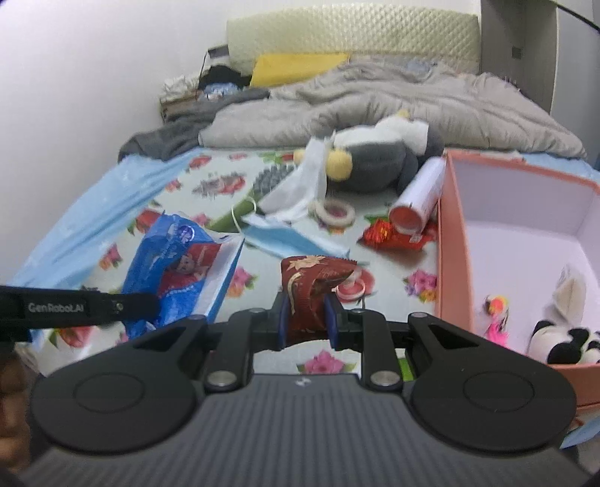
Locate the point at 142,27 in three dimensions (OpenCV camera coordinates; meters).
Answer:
(-1.093, -1.387, 1.254)

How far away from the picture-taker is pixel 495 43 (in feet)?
4.294

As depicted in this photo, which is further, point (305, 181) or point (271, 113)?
point (271, 113)

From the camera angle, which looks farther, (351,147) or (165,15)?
(165,15)

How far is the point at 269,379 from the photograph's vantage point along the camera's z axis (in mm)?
57

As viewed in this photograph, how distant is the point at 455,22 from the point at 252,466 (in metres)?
2.214

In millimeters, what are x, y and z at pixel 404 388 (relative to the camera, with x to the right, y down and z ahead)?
(23, 36, 54)

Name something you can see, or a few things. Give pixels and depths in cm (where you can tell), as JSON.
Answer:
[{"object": "black-and-white plush", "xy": [566, 345]}, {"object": "small pink toy", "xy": [497, 315], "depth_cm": 25.6}, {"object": "dark red gold-patterned pouch", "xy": [313, 289]}]

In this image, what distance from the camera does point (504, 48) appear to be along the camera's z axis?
51.58 inches

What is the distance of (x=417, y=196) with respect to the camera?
39.6 cm

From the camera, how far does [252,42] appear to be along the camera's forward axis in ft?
5.404

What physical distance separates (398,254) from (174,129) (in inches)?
35.52

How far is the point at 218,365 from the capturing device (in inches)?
2.42

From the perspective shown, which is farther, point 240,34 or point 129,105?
point 240,34

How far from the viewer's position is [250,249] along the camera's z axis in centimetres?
42.4

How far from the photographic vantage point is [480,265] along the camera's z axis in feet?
1.103

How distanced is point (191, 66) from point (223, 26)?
0.410m

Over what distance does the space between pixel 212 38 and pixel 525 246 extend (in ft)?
7.519
